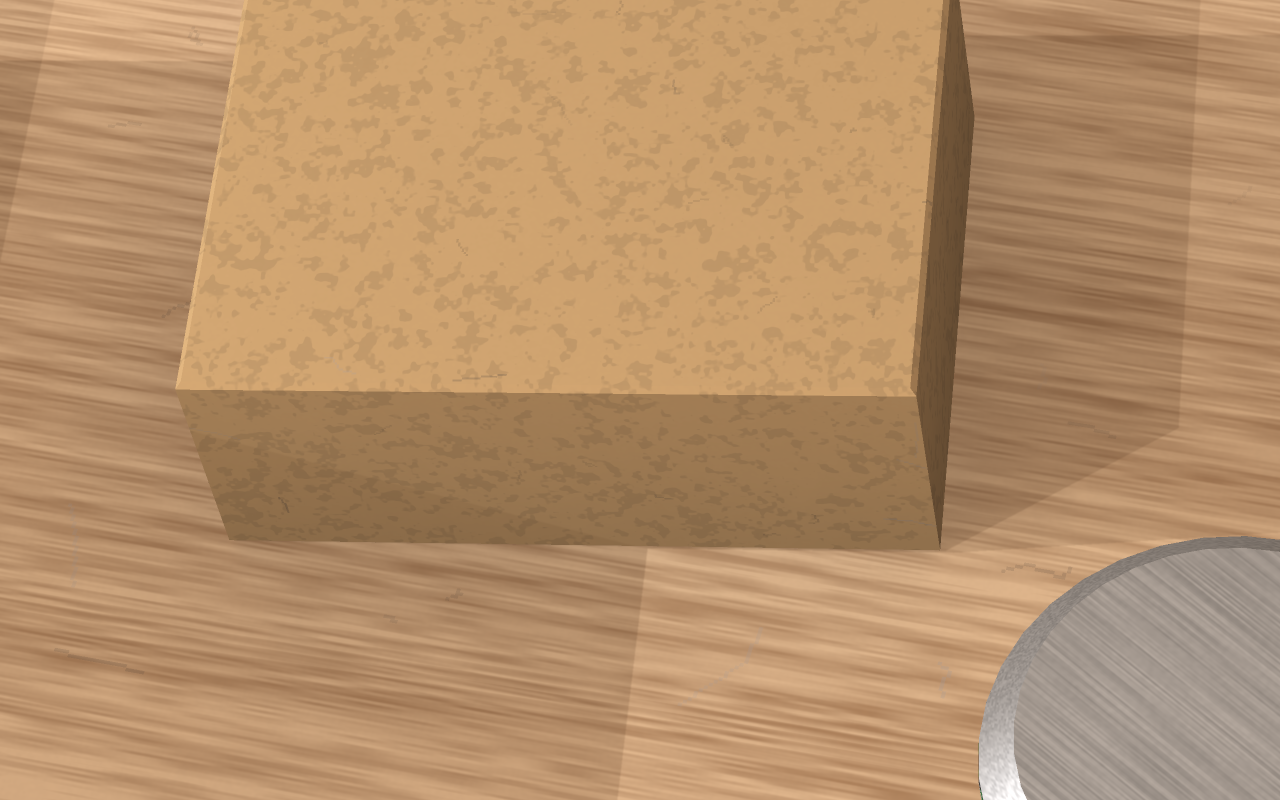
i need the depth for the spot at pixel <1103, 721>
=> 553 millimeters
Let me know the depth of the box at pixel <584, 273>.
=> 712 millimeters
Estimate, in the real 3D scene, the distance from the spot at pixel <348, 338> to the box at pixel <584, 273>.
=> 33 millimeters
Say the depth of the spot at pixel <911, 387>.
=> 695 millimeters
